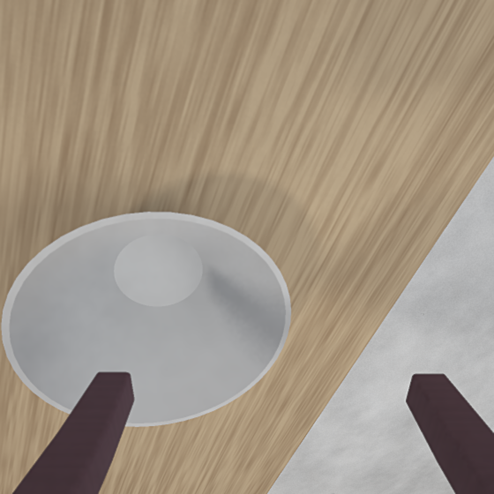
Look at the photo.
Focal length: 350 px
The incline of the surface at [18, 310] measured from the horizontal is 60°.
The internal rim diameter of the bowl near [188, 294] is 10cm.
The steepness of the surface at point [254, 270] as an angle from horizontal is 59°.
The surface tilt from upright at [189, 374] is 32°.
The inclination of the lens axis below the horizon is 58°.
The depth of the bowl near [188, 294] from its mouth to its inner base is 4cm.
